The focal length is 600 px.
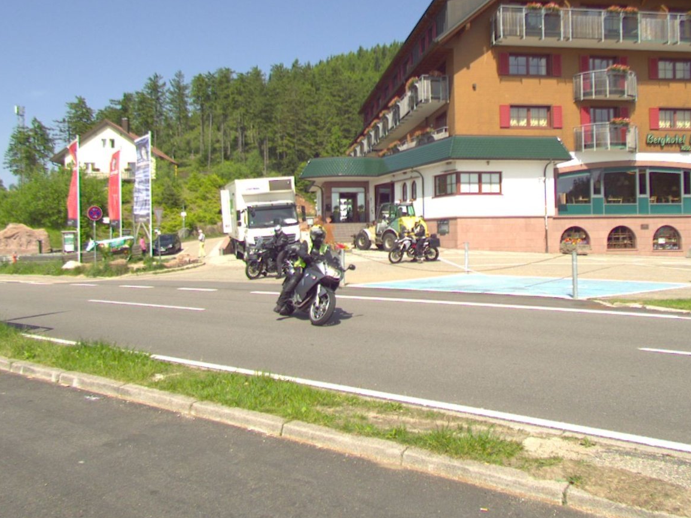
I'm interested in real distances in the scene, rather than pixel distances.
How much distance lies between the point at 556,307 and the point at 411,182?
83.4ft

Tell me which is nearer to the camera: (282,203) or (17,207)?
(282,203)

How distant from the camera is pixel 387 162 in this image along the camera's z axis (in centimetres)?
3847

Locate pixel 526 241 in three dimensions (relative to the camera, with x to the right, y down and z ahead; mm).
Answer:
(9819, -934, 32020)

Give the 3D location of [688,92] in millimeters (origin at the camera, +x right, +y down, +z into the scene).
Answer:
(20331, -9566, 34262)

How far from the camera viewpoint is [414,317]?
33.5ft

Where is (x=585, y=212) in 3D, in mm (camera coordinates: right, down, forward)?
(13802, -2603, 33861)

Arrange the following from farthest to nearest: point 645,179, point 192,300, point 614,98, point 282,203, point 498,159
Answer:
point 645,179, point 614,98, point 498,159, point 282,203, point 192,300

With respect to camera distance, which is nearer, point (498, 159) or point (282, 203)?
point (282, 203)

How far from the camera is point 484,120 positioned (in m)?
32.8

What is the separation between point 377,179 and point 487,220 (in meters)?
10.1

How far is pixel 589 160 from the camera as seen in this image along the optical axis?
33.7 m

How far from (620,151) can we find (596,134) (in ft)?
7.78

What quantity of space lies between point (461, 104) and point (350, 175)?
361 inches

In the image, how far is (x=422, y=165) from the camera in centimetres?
3333

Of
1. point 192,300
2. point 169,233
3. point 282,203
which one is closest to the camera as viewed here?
point 192,300

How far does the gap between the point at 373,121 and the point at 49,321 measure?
43.3 m

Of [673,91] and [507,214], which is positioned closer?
[507,214]

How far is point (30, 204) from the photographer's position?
49434mm

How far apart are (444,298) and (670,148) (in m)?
27.6

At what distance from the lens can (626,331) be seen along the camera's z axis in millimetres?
8458

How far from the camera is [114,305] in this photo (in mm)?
13570

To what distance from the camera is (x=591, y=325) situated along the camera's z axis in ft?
30.0
